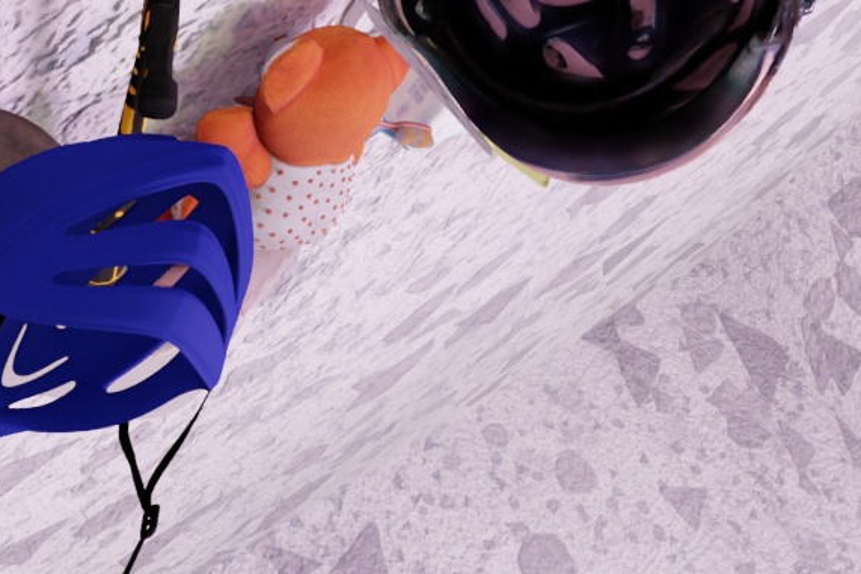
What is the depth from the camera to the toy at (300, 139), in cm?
93.8
